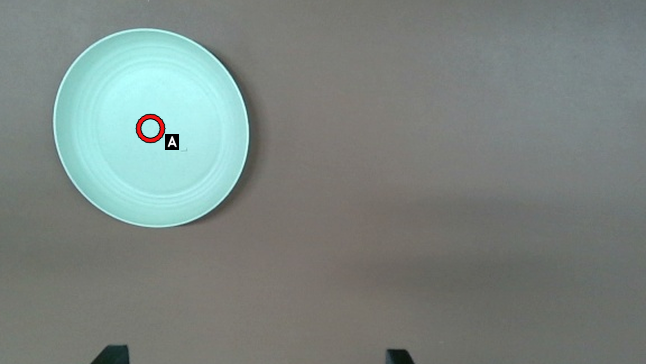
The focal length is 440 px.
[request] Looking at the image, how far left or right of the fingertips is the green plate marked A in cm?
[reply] Left 15.1cm
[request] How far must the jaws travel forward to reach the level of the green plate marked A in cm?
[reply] 36.7cm
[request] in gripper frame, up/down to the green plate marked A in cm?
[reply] Up 10.1cm
